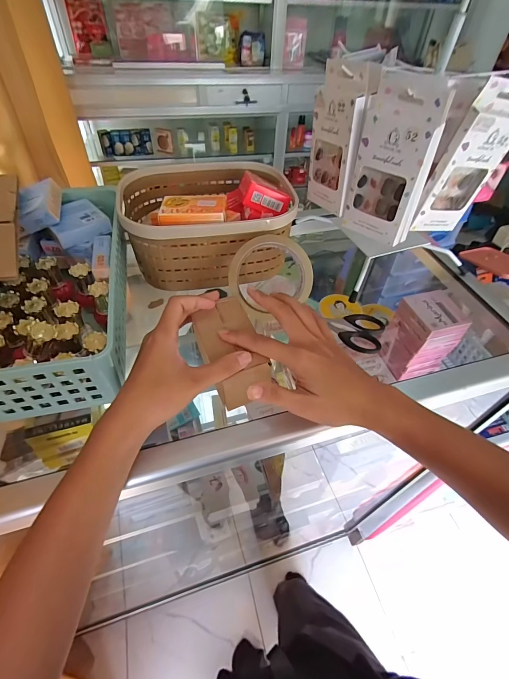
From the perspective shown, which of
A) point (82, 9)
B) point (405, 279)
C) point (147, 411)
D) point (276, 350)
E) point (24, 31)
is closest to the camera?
point (147, 411)

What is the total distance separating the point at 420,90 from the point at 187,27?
1818 millimetres

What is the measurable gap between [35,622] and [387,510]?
2.923ft

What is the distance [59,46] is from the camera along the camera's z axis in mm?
1436

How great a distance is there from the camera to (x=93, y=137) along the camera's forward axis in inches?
67.05

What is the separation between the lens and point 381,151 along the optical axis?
32.8cm

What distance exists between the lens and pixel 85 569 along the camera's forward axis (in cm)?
24.5

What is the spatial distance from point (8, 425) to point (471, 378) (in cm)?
75.4

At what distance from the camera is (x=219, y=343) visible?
1.060 feet

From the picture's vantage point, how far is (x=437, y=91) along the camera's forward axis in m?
0.282

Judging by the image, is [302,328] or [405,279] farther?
[405,279]

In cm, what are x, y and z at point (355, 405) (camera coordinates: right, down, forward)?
(8.7, 5.7, 28.7)

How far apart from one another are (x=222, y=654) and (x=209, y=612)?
0.106m

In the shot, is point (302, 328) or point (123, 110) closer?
point (302, 328)

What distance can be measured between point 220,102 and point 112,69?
1.477ft

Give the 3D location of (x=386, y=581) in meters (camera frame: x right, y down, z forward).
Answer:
(0.420, 0.767, 1.057)

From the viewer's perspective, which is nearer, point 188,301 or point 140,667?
point 188,301

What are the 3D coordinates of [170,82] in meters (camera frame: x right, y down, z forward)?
(-0.365, -1.118, 1.450)

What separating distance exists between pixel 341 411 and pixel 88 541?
8.61 inches

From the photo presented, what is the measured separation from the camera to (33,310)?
32.9 centimetres

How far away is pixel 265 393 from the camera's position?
0.278m

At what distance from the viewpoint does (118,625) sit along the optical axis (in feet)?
3.274

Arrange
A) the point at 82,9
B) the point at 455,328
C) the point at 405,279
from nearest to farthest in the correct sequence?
1. the point at 455,328
2. the point at 405,279
3. the point at 82,9
